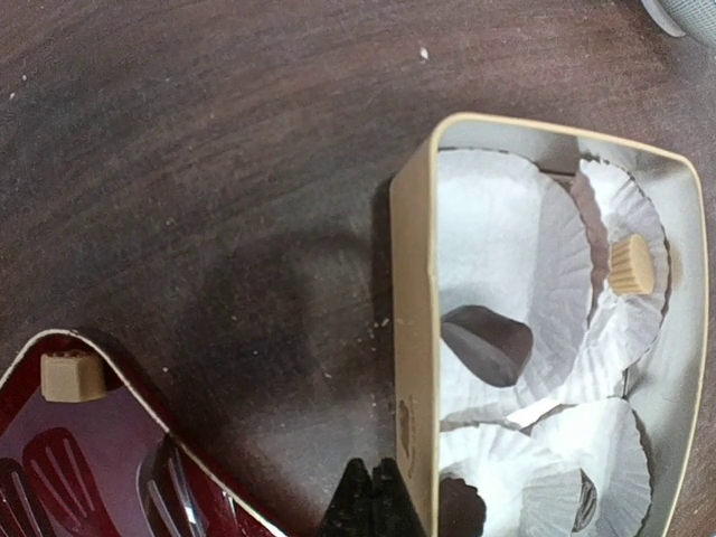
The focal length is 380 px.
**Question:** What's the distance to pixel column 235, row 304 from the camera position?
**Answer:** 131 millimetres

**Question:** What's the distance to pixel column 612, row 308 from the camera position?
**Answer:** 140 millimetres

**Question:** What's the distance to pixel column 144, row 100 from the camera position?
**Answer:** 124 millimetres

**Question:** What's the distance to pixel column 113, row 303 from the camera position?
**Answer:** 124 millimetres

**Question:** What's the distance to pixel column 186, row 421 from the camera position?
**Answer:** 128 millimetres

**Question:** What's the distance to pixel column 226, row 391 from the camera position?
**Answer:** 130 millimetres

